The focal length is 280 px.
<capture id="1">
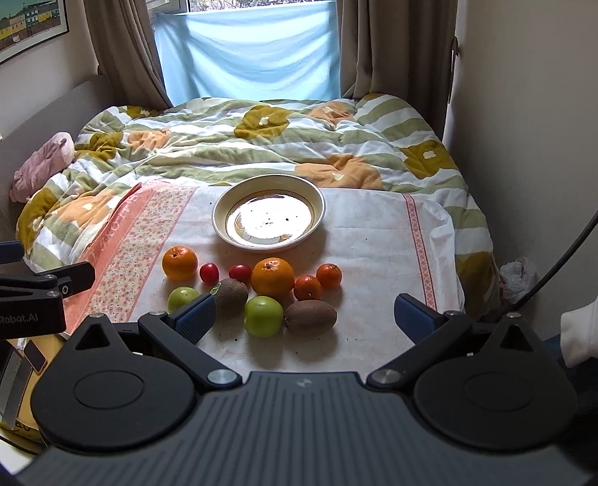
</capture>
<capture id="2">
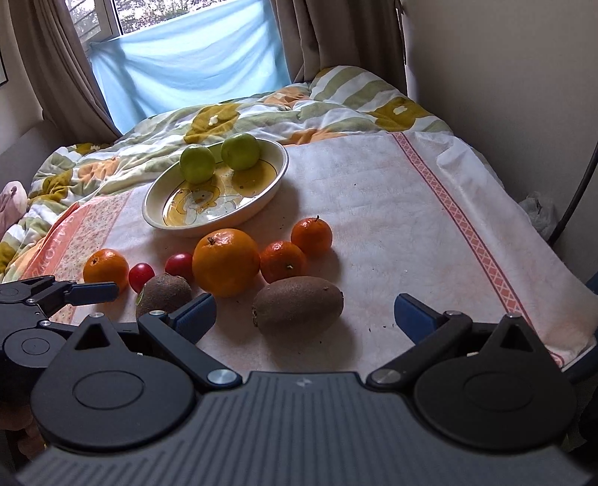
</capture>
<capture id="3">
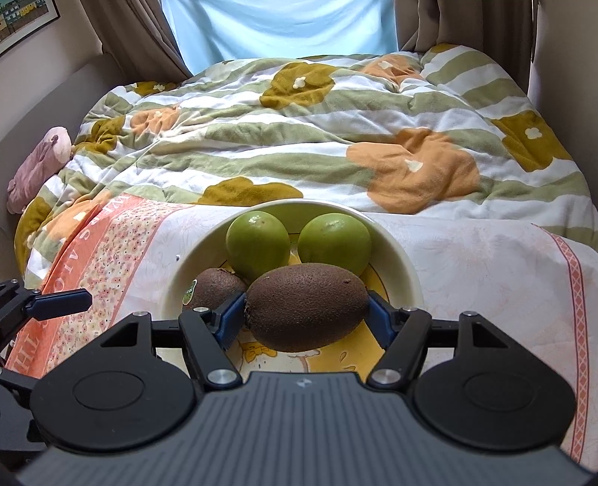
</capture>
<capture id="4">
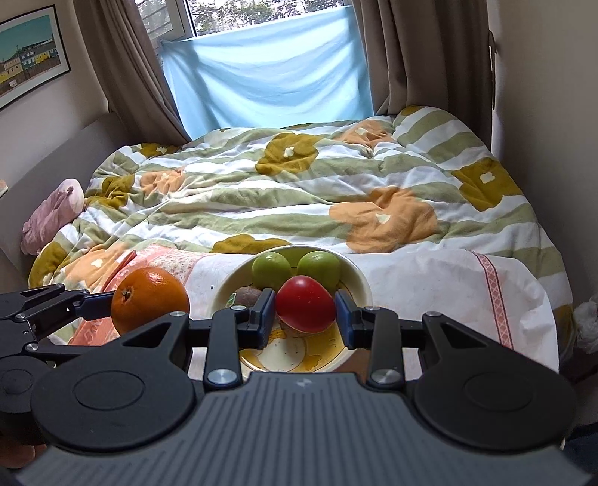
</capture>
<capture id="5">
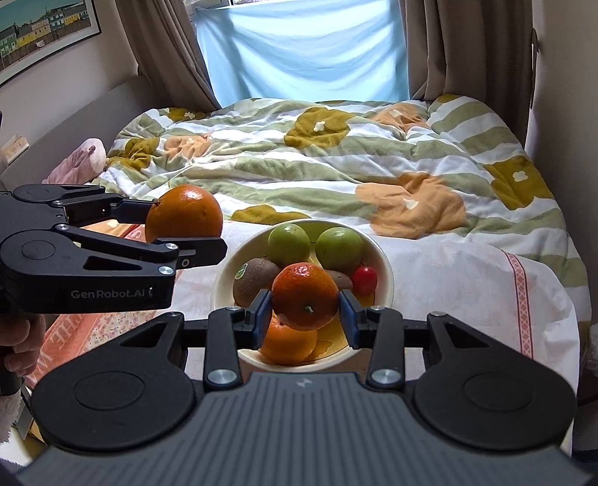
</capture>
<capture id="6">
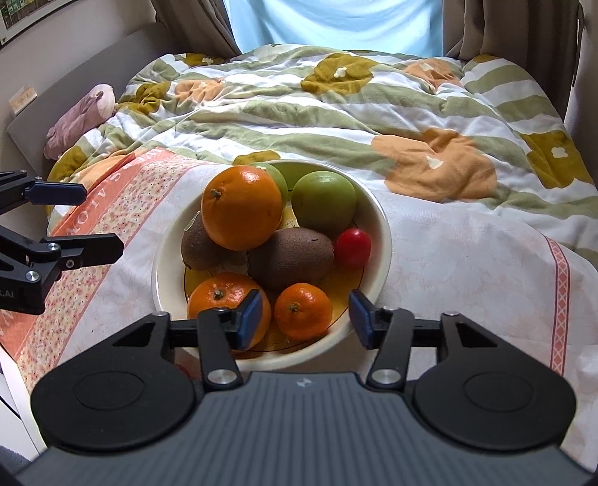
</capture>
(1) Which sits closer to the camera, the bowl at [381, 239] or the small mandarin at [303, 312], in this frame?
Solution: The small mandarin.
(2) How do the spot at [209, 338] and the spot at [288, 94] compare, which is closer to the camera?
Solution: The spot at [209, 338].
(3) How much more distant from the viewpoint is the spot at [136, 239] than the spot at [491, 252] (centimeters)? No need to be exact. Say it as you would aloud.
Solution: Nine centimetres.
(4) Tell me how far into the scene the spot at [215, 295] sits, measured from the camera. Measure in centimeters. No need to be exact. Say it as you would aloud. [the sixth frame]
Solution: Seventeen centimetres.
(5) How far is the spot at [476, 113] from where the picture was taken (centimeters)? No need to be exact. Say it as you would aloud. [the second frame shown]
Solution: Eighty-one centimetres.
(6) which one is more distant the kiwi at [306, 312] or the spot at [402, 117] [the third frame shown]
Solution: The spot at [402, 117].
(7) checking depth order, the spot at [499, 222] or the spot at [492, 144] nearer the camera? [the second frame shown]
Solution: The spot at [499, 222].
